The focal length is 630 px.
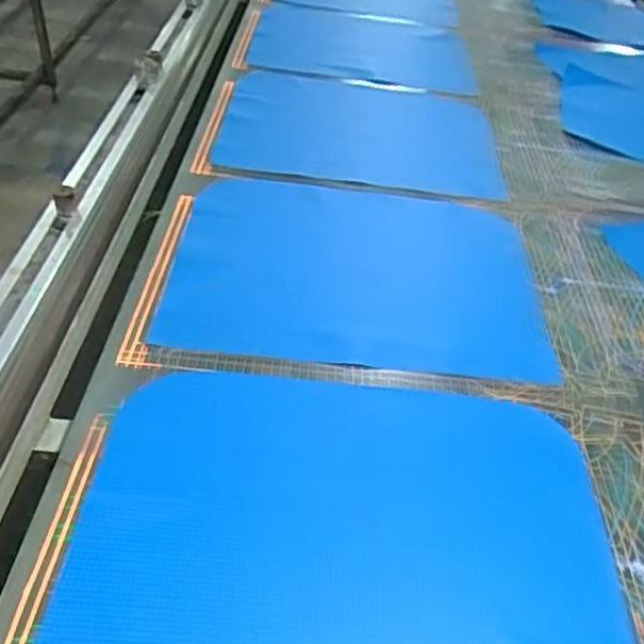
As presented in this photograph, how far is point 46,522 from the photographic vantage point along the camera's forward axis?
1.704 feet

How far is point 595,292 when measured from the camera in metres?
0.792

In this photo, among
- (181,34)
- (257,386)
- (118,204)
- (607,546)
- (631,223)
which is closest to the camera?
(607,546)

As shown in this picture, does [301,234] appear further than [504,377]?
Yes

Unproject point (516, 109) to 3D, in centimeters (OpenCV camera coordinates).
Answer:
(34.3, -37.1, 111.8)

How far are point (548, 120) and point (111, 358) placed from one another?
0.832 m

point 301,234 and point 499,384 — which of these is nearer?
point 499,384

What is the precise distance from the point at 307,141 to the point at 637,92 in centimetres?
64.1

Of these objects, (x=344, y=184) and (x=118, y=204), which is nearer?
(x=118, y=204)

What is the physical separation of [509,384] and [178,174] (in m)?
0.541

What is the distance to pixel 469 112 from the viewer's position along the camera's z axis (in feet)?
3.690

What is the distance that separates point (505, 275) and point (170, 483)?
0.483 metres

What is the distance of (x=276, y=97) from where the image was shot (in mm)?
1110

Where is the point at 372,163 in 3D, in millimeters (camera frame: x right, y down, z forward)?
(84, -259, 1054)

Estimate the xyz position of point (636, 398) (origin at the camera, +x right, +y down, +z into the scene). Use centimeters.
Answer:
(34.3, 8.4, 67.2)

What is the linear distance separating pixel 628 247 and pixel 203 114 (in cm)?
67.4

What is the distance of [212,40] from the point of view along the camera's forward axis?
116.1 centimetres

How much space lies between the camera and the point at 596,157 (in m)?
1.044

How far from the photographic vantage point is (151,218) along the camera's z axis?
32.74 inches

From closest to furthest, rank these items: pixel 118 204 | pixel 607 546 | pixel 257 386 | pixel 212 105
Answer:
1. pixel 607 546
2. pixel 257 386
3. pixel 118 204
4. pixel 212 105

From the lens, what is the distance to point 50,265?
28.89 inches

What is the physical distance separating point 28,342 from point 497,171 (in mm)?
733

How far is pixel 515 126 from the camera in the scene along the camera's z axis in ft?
3.506
